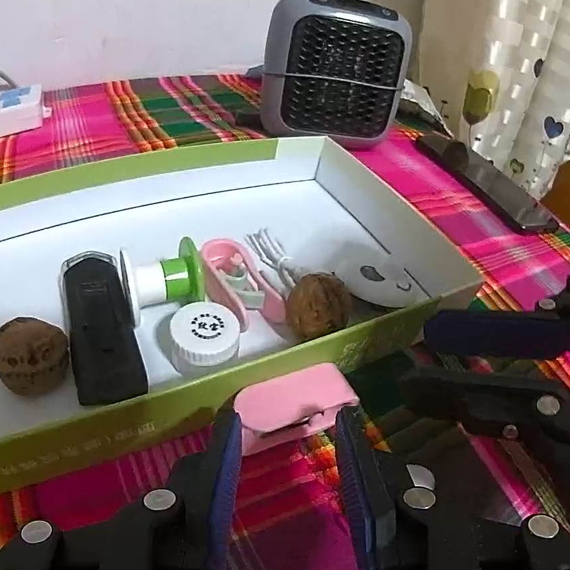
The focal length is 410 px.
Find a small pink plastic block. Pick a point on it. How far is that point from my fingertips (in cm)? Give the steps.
Where the fingertips would meet: at (285, 421), depth ~ 13.1 cm
Small pink plastic block: at (295, 404), depth ~ 13.4 cm
Forward = object depth - fingertip depth = 13.4 - 13.1 = 0.3 cm
Right of the fingertips ~ 0.3 cm
Down from the fingertips ~ -0.5 cm
Total distance = sqrt(forward**2 + right**2 + down**2) = sqrt(0.3**2 + 0.3**2 + (-0.5)**2) = 0.7 cm
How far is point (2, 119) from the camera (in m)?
0.275
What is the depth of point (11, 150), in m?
0.266
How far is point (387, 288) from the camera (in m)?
0.182
